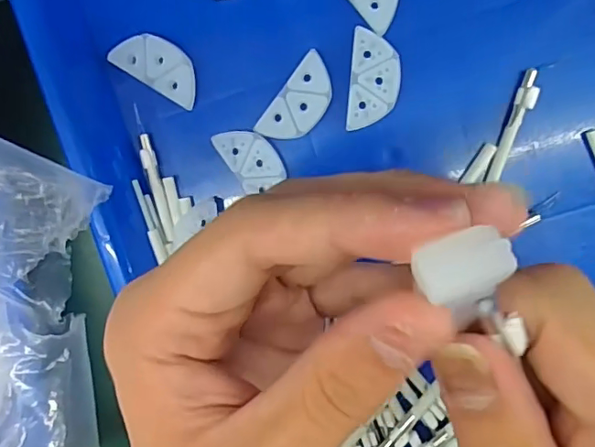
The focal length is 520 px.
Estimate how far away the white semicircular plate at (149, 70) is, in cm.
21.8
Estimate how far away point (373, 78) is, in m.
0.209
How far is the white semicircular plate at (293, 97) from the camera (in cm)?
21.7
